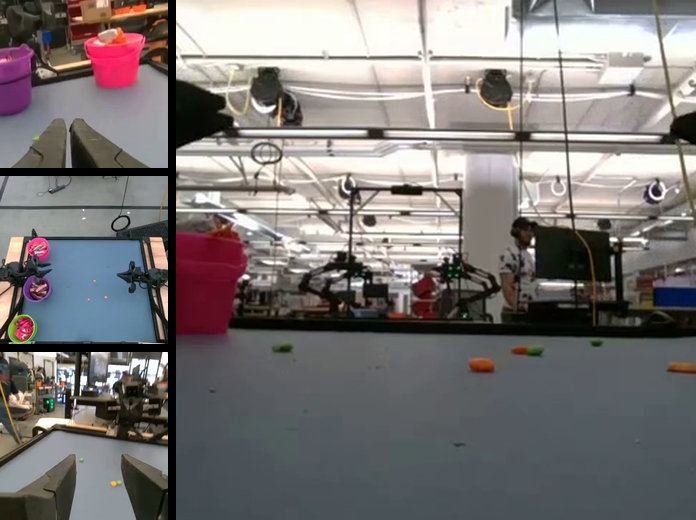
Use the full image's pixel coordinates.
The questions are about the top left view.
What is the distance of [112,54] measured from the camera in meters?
0.596

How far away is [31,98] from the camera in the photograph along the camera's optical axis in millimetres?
632

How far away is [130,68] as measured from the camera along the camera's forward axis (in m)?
0.629

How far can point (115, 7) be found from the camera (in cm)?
337.6

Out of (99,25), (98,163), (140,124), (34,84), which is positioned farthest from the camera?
(99,25)

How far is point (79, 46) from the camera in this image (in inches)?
153.21

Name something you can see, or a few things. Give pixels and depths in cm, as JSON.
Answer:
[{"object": "purple basket", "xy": [1, 79], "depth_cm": 49.4}]

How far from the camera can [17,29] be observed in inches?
19.86

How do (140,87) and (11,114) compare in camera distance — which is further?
(140,87)

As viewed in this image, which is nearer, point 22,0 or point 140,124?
point 140,124

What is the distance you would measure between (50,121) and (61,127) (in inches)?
16.67

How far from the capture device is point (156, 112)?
20.01 inches

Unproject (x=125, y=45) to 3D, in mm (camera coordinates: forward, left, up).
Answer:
(586, -93, 90)

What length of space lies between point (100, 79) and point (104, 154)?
1.909 ft

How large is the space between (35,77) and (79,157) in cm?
66.0

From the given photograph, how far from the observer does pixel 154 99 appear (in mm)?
564

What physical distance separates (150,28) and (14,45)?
2.900m

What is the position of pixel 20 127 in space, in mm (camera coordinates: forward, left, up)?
(490, 132, -91)
